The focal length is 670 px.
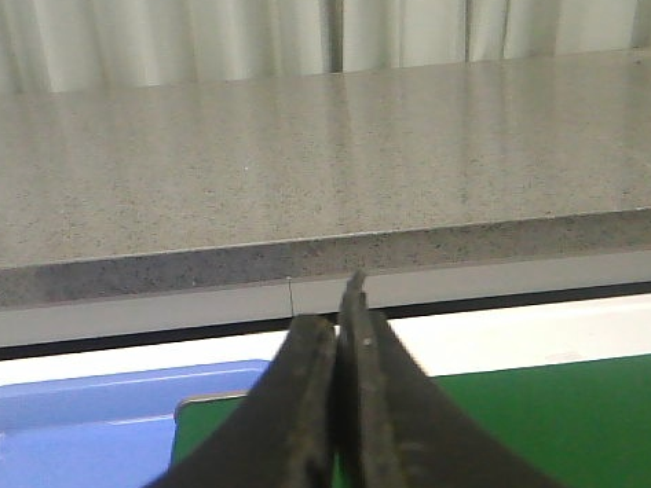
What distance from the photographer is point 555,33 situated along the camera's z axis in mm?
1193

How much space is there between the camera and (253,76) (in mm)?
1172

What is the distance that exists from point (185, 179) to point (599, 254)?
441 mm

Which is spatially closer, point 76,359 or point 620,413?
point 620,413

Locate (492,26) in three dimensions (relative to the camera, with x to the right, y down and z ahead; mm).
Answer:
(289, -377, 1149)

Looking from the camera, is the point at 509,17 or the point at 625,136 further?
the point at 509,17

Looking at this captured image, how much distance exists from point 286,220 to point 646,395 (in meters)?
0.339

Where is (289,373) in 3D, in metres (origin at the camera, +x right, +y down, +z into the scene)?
(-0.005, 0.018, 0.096)

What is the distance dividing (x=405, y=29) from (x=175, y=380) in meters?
0.813

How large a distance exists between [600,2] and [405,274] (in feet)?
2.639

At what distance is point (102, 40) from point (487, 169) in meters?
0.760

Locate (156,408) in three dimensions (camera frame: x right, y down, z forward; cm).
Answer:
(-13.4, 13.0, 54.9)

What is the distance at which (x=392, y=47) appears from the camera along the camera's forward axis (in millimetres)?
1180

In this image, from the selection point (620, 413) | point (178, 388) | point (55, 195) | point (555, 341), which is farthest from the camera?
point (55, 195)

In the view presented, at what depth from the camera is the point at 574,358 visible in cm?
58.0

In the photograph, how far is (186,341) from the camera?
64.9cm

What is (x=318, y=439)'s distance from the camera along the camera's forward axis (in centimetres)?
8.5

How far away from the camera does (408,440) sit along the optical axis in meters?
0.076

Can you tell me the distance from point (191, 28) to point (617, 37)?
74.7 cm

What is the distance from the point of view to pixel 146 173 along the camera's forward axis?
782 millimetres

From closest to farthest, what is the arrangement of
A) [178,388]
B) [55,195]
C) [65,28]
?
1. [178,388]
2. [55,195]
3. [65,28]

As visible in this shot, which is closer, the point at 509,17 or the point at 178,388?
the point at 178,388

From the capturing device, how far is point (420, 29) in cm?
114.8
